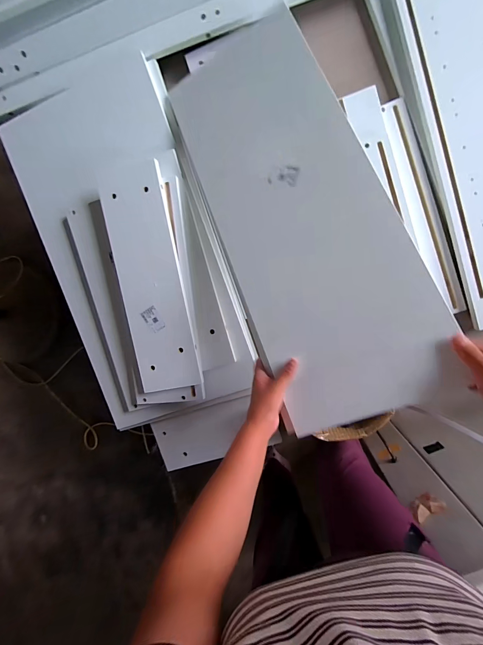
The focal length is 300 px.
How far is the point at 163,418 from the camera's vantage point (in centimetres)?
76.0

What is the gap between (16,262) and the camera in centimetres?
122.2

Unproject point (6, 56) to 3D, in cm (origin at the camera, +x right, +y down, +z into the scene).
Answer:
(-52.1, -58.8, 65.6)

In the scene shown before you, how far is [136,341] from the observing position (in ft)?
2.165

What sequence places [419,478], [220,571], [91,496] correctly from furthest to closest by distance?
[91,496]
[419,478]
[220,571]

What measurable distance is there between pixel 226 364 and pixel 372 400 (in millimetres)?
319

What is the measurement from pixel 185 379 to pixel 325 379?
12.55 inches

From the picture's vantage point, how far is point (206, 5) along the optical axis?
2.082ft

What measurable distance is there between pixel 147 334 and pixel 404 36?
84.3 centimetres

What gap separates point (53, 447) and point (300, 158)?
5.177ft

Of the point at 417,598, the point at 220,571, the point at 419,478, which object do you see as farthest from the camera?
the point at 419,478

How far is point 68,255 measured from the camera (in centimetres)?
75.3

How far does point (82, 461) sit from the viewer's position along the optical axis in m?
1.319

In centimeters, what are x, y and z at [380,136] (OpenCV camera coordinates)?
(29.9, -40.0, 63.7)

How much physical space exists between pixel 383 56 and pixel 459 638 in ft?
3.066

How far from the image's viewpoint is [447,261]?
67.5 centimetres

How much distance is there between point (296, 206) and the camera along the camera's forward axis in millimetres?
508

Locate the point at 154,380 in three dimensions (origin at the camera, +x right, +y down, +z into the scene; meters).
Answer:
(-0.198, 0.132, 0.672)

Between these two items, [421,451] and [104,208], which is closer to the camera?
[104,208]

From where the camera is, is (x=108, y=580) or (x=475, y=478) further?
(x=108, y=580)

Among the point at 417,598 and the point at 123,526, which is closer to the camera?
the point at 417,598

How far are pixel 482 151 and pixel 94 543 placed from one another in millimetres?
2038

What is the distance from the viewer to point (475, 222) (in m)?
0.645
